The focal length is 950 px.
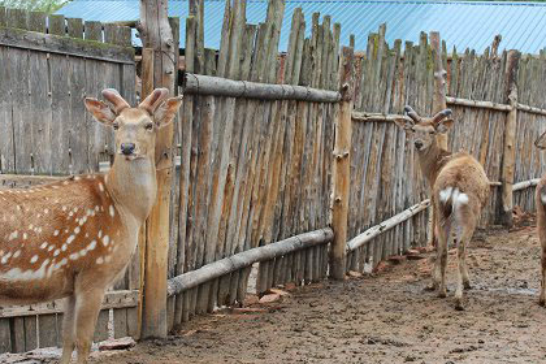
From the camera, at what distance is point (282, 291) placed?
343 inches

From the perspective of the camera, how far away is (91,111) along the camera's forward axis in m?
5.72

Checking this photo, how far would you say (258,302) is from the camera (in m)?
8.38

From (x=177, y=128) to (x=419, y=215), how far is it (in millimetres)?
5842

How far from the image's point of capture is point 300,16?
28.5ft

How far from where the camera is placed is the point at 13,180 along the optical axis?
18.6 ft

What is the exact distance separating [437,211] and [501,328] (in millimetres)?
1653

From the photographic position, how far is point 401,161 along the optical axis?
11309mm

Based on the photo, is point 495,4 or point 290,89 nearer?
point 290,89

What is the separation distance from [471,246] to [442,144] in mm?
1695

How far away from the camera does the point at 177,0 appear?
32.0m

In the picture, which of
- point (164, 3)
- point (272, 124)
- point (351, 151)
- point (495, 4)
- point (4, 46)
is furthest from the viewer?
point (495, 4)

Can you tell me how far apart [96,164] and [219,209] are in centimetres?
142

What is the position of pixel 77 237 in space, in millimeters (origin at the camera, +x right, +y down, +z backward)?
(-1102, 311, -5339)

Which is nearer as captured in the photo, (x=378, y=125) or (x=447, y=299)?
(x=447, y=299)

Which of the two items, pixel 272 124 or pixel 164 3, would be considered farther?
pixel 272 124

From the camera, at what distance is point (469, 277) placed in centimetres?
1004

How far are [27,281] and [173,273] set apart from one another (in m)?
2.07

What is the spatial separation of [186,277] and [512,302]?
3.30 m

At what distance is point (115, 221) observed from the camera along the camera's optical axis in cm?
560

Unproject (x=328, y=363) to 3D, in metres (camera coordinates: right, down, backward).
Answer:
(0.38, 1.24, -6.51)

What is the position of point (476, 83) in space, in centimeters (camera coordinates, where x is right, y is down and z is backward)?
(277, -134, -1305)

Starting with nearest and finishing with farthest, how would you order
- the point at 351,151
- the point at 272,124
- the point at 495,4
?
1. the point at 272,124
2. the point at 351,151
3. the point at 495,4
